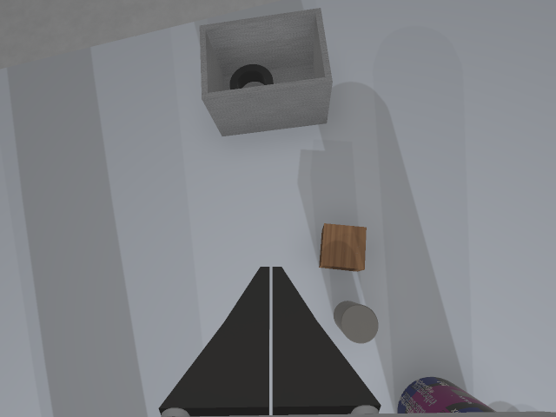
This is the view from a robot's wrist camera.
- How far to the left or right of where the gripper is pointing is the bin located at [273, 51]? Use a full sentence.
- The TCP must translate sideways to align with the bin located at [273, 51], by 0.3 centimeters right.
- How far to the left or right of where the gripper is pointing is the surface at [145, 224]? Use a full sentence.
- The TCP must translate sideways to align with the surface at [145, 224], by 13.9 centimeters left.
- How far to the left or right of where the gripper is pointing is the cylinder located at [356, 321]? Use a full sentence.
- The TCP must translate sideways to align with the cylinder located at [356, 321], by 6.4 centimeters right.
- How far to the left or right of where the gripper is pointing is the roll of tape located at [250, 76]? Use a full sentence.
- The TCP must translate sideways to align with the roll of tape located at [250, 76], by 2.3 centimeters left.
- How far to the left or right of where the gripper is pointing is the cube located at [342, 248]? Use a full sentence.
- The TCP must translate sideways to align with the cube located at [342, 248], by 6.3 centimeters right.
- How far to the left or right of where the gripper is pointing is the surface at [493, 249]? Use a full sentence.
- The TCP must translate sideways to align with the surface at [493, 249], by 21.6 centimeters right.
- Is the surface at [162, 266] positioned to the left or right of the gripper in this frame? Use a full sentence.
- Relative to my fingers, the surface at [162, 266] is on my left.
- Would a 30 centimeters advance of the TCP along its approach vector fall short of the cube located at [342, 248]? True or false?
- false
